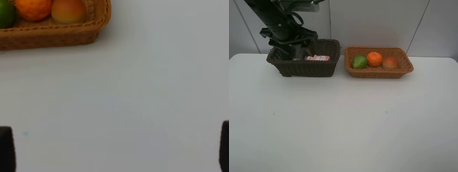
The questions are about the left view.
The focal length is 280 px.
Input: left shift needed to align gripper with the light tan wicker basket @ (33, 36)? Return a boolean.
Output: True
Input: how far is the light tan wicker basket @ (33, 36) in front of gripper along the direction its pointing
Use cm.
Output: Approx. 37.9 cm.
